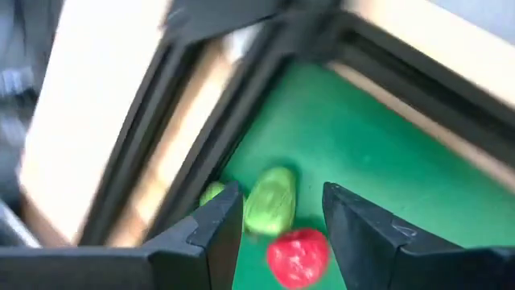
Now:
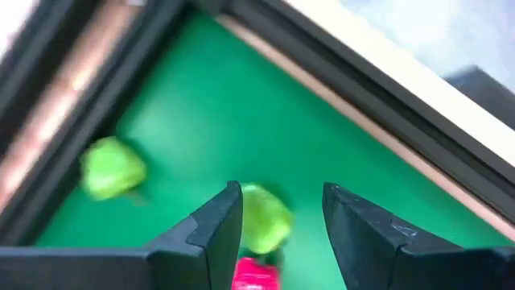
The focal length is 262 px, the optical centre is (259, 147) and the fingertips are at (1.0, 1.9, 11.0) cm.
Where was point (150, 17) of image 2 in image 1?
[252, 71]
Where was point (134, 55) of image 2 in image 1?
[245, 99]
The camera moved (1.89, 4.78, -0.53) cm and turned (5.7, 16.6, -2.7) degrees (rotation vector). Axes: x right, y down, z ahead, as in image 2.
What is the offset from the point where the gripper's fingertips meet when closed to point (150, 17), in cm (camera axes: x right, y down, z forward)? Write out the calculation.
In image 1: (252, 71)
Lens distortion: small
With the camera's turn undone = (252, 71) rotated by (-5.7, -16.6, 2.7) degrees = (177, 94)
Shift in y = 94 - 17 = 77 px
Pixels from centre = 94 - 147 = -53 px
Depth = (focal length × move down - pixels from centre × move ahead) / shift = (262 × 4.78 - (-53) × (-0.53)) / 77 = (1252.36 - 28.09) / 77 = 1224.27 / 77 = 15.9 cm
Right of the camera = (x - centre x) × depth / focal length = (150 - 259) × 15.9 / 262 = -6.6 cm
Down from the camera = (y - centre y) × depth / focal length = (17 - 147) × 15.9 / 262 = -7.9 cm
Offset = (right, down, depth) - fingertips = (-6.6, -7.9, 15.9) - (1.0, 1.9, 11.0) = (-7.6, -9.8, 4.9) cm
Between the fingers? no
